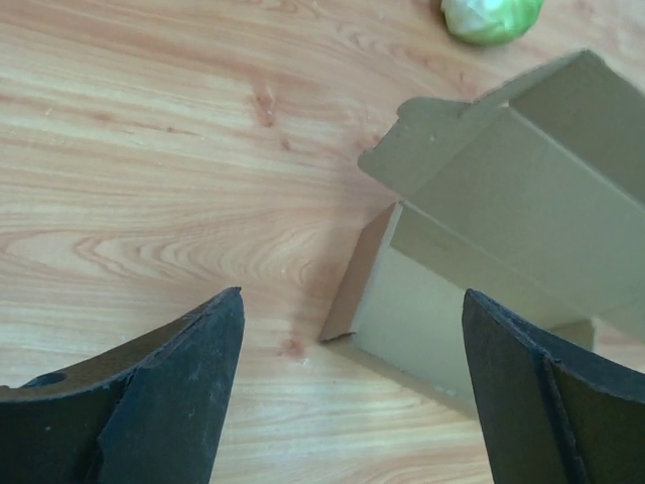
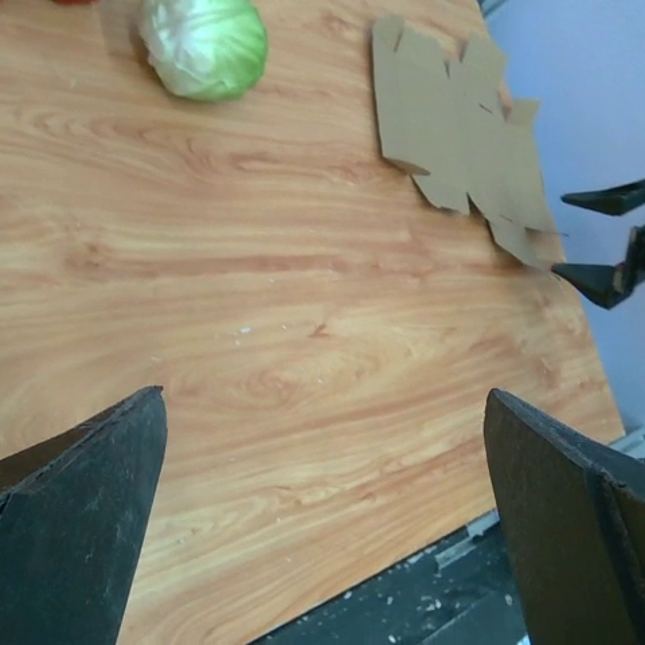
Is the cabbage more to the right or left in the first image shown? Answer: right
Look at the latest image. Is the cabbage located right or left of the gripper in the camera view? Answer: left
